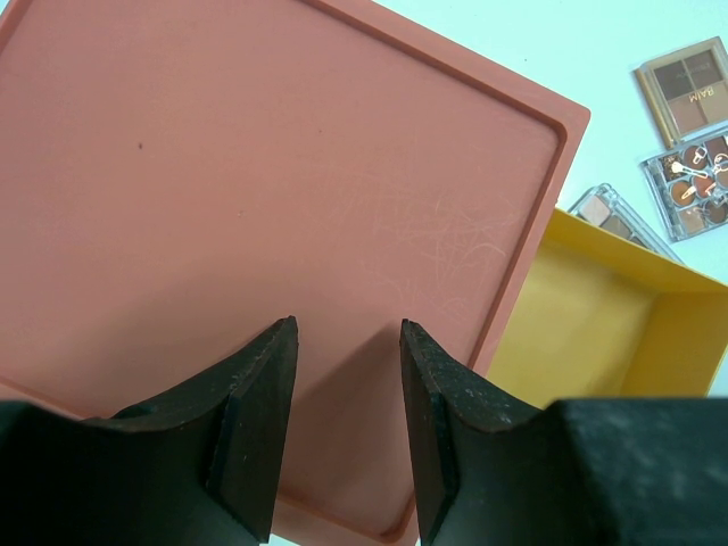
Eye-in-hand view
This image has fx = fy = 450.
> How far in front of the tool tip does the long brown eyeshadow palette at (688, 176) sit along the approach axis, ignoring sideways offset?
18.3 centimeters forward.
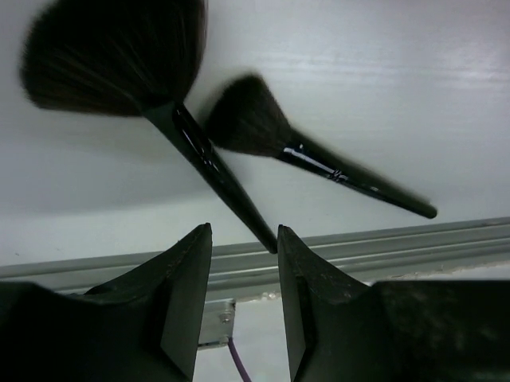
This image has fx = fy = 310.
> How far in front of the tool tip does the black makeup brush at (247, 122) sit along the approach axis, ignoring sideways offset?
3.1 centimeters forward.
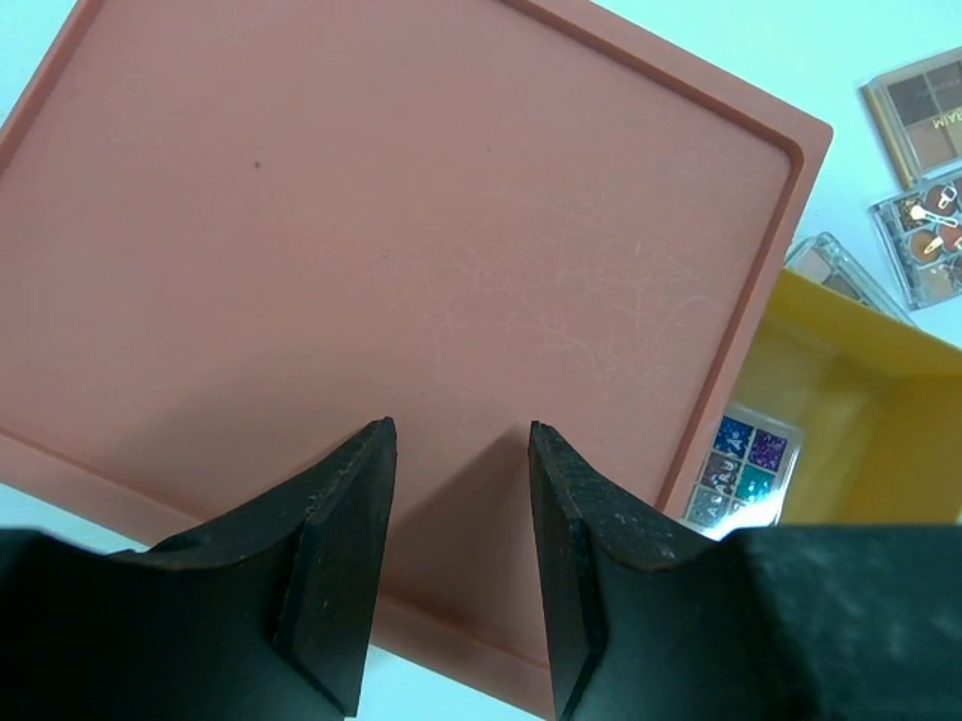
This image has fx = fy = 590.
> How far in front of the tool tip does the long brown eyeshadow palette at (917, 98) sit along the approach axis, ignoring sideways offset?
25.2 centimeters forward.
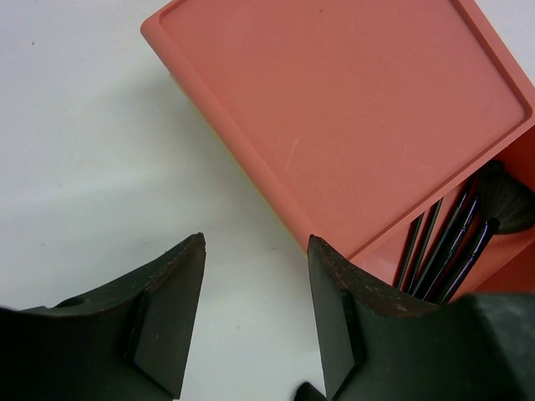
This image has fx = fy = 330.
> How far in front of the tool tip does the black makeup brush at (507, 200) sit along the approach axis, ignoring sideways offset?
9.5 centimeters forward.
